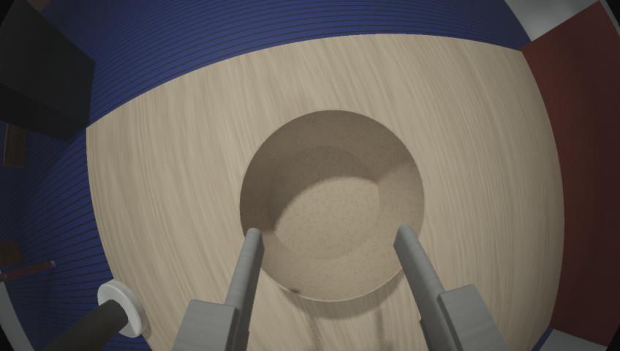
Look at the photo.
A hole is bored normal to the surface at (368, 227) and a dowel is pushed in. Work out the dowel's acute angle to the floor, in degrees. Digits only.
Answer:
90
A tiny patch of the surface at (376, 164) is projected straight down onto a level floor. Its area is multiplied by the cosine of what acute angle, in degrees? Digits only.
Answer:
69
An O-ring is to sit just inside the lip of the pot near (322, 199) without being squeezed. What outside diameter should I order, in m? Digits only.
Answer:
0.17
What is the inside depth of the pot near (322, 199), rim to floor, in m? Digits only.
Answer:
0.07
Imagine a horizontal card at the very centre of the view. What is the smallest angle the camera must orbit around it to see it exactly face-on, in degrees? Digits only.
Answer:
9
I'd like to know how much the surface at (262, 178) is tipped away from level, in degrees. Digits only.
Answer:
71
